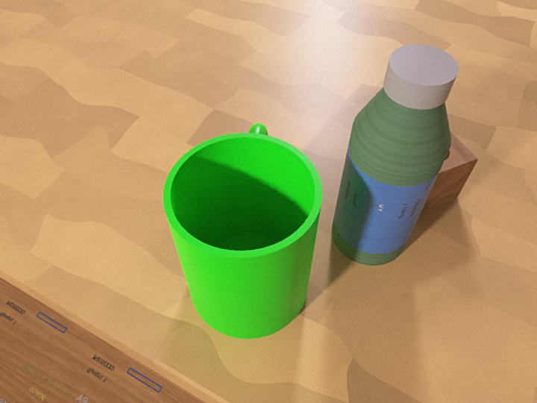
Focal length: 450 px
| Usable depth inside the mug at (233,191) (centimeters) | 9 |
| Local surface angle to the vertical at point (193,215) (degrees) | 0 |
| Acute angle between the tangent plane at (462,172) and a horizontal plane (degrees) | 90 |
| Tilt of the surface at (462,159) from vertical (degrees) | 90 |
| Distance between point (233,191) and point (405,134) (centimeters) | 10 |
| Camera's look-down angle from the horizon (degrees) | 53 |
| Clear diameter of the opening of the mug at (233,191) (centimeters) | 7 |
